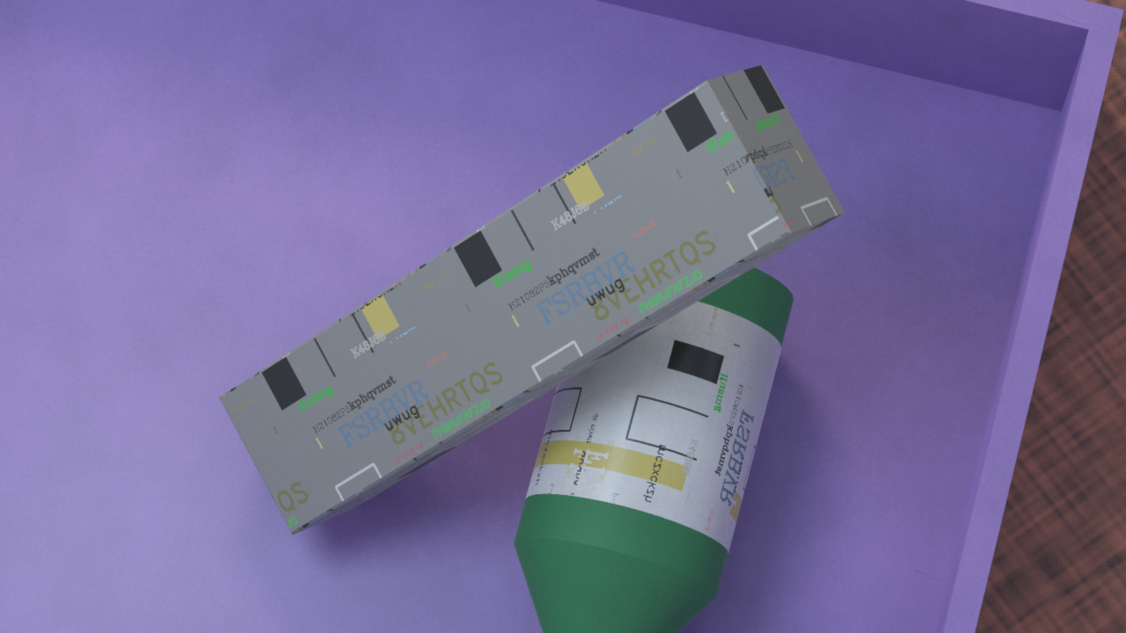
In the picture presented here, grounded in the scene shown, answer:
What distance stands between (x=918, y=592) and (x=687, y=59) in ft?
0.583

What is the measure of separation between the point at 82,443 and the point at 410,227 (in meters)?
0.117

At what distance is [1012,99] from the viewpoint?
38.86 inches

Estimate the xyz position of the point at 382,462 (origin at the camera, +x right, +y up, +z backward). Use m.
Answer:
(-0.051, -0.041, -0.914)

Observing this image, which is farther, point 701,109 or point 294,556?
point 294,556

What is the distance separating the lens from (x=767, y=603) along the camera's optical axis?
37.41 inches

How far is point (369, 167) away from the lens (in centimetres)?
99.0

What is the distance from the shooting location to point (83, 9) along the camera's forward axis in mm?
1007

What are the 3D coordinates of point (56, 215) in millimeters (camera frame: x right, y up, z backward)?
(-153, 31, -990)

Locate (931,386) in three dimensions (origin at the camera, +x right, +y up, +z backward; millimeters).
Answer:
(109, -21, -965)

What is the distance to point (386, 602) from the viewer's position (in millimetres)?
955

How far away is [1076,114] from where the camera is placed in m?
0.910

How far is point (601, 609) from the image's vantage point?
902mm

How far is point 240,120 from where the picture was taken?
0.995 meters

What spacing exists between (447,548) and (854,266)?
0.485ft

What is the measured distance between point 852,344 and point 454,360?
13.8 centimetres

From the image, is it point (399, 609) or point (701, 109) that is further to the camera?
point (399, 609)

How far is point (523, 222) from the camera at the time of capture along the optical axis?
875 millimetres

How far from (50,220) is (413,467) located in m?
0.147
